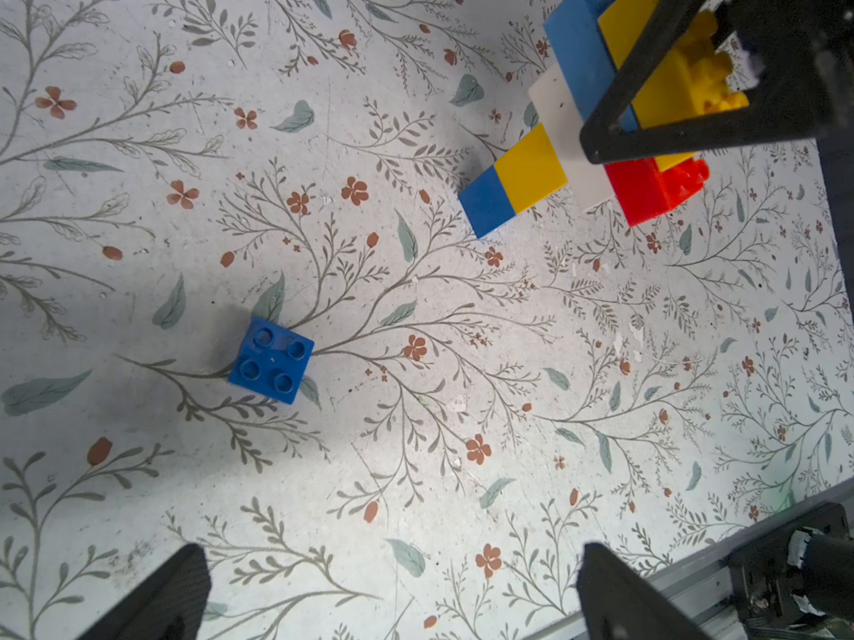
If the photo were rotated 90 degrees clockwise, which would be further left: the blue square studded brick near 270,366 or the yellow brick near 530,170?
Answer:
The blue square studded brick
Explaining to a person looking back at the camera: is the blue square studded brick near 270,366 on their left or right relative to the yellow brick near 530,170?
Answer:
Right
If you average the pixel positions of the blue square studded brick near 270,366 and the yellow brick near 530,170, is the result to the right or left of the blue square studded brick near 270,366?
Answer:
Right
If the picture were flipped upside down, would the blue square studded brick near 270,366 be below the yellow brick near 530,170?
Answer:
No
